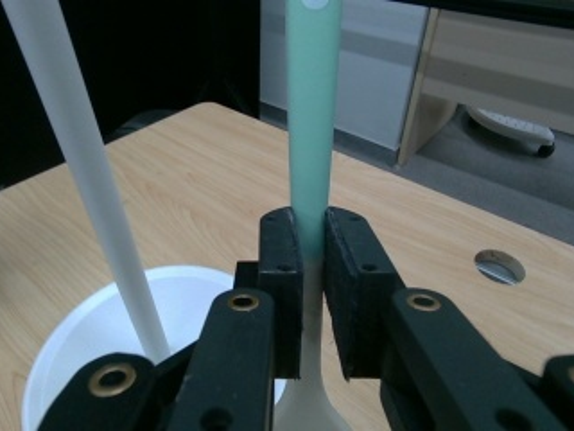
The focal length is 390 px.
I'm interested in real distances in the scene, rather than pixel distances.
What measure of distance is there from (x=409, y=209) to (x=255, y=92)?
4.195 feet

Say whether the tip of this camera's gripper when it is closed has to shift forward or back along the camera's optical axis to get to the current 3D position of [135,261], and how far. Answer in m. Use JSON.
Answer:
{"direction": "forward", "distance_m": 0.120}

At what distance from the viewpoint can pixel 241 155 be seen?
0.584 m

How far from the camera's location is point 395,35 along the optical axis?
1.398 meters

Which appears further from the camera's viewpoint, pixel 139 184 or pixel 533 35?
pixel 533 35

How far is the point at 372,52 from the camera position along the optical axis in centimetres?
148.9

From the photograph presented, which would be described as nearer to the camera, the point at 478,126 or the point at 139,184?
the point at 139,184

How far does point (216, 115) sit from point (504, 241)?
48.5cm

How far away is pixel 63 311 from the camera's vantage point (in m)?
0.365

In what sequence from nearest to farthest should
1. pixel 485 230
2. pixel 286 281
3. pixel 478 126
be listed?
pixel 286 281
pixel 485 230
pixel 478 126

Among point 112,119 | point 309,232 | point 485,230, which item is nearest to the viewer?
point 309,232

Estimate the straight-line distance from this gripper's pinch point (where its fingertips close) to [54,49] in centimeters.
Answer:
12.3

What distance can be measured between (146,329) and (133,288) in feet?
0.156

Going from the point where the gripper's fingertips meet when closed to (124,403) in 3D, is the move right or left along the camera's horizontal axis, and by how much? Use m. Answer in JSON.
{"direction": "left", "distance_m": 0.027}

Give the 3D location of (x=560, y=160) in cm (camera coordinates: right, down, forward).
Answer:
(121.1, -24.3, 175.2)

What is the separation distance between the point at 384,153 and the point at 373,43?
0.451 m

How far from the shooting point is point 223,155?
0.583 m

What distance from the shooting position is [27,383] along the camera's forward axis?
301mm

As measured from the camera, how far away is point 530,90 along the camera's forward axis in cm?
124.7

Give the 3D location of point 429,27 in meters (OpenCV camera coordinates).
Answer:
(0.481, -0.634, 1.324)

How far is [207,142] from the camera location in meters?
0.610

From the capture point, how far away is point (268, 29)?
174.4 centimetres

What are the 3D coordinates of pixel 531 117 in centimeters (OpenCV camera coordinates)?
(79.5, -31.8, 128.3)

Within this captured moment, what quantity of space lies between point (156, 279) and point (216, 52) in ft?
4.257

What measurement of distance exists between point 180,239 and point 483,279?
1.078ft

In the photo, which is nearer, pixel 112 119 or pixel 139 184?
pixel 139 184

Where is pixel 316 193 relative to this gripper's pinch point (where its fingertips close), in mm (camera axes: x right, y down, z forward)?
(2, -12, -18)
